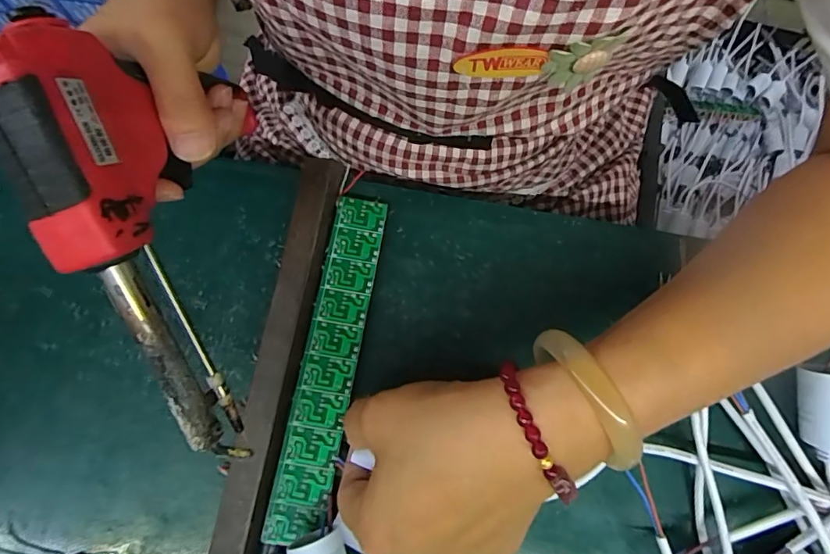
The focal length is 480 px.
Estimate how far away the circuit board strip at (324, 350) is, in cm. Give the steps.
Opposite edges: (368, 198), (289, 545)
Real size ≈ 20.2 cm
Size in pixels = √((368 - 289)² + (545 - 198)²) = 356 px
Distance from the camera = focal length · real size / size in pixels = 480 · 20.2 / 356 = 27.2 cm
